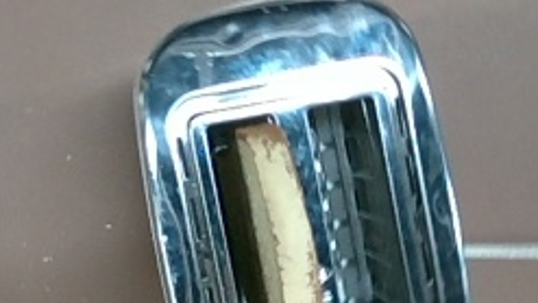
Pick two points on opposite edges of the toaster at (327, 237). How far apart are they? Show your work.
Physical size ≈ 15.6 cm
Edge pixels: (159, 269), (456, 213)
Size in the image = sqrt((456 - 159)^2 + (269 - 213)^2) = 302 px
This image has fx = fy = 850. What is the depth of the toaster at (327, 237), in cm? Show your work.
Distance = focal length * physical size / size in the image = 850 * 15.6 / 302 = 43.9 cm
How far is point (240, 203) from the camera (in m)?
0.43
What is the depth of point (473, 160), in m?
0.62
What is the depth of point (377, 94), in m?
0.43
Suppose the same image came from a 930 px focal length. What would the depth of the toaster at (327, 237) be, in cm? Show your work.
Distance = focal length * physical size / size in the image = 930 * 15.6 / 302 = 48.0 cm
